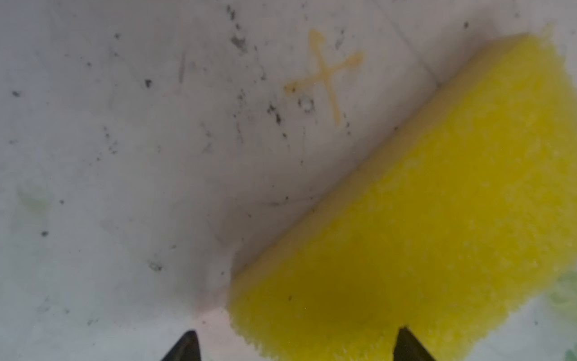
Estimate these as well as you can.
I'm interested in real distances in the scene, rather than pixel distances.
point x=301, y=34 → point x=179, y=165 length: 5.2 cm
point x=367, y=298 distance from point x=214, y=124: 6.8 cm
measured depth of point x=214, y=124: 9.2 cm
